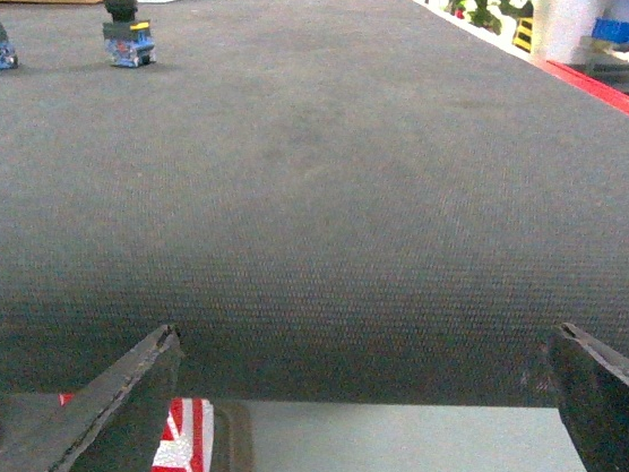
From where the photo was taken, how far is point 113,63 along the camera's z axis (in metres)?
0.447

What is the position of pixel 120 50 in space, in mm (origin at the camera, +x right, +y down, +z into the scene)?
(-186, -178, 437)

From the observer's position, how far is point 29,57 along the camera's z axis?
493 mm

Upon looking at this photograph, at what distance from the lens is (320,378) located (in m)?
0.187

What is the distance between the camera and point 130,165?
246 millimetres

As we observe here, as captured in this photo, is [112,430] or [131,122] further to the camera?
[131,122]

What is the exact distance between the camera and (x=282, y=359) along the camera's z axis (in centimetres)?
18.3

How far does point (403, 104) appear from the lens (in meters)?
0.348

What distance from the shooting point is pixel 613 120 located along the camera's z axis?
0.317m

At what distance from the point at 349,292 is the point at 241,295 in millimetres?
42

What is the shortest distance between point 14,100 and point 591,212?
1.301 ft

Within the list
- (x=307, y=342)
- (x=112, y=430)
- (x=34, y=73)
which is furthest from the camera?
(x=34, y=73)

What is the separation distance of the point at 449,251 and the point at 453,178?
0.202 ft

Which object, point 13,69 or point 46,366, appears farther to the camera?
point 13,69

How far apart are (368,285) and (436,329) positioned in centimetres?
3.2

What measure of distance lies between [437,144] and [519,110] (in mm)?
108

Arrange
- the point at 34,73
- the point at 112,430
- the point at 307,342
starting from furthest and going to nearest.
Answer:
the point at 34,73, the point at 307,342, the point at 112,430

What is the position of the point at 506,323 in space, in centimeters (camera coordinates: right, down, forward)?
(7.6, 3.5, 17.9)

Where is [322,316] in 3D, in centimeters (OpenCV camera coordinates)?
(0.3, 3.1, 17.7)

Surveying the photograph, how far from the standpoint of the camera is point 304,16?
0.846 meters

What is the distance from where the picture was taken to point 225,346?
18.2 cm

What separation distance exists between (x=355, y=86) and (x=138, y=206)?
0.249 metres

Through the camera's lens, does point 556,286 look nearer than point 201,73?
Yes
